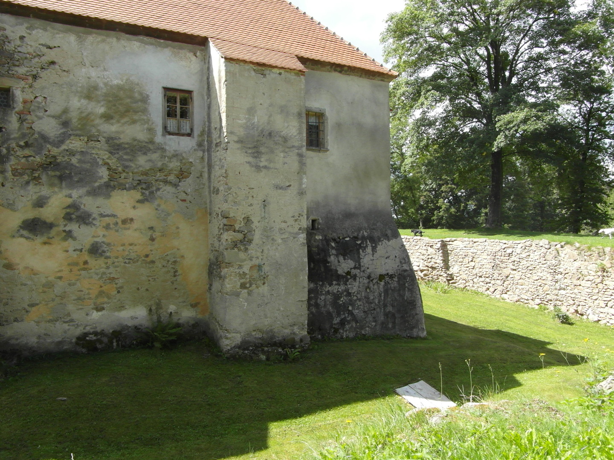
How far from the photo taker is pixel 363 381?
7.45 meters

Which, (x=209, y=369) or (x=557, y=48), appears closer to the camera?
(x=209, y=369)

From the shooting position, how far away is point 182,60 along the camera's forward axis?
849 centimetres

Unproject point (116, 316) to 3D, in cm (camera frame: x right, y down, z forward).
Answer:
(-356, 162, 788)

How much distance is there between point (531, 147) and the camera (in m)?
20.2

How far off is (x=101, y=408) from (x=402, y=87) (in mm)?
20195

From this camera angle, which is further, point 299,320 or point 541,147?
point 541,147

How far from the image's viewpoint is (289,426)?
5973 mm

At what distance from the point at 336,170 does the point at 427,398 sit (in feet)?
17.0

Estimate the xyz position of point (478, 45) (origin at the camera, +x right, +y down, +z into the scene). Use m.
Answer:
(8.10, -8.74, 19.91)

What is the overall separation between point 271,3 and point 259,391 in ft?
32.2

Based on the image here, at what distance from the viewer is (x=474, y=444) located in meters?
3.88

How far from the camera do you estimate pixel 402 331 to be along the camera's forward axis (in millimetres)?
10070

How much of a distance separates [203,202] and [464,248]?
12606mm

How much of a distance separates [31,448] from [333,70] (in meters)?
8.81

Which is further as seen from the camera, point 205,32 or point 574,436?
point 205,32

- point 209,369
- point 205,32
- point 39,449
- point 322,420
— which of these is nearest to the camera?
point 39,449

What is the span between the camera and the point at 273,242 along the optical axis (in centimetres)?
805

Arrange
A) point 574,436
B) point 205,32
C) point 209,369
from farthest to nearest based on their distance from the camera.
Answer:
point 205,32 > point 209,369 > point 574,436

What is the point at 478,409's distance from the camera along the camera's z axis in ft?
17.0

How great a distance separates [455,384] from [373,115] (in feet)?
20.7

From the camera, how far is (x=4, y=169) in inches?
282

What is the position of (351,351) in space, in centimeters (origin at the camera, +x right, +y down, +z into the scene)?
(91, 247, 859)
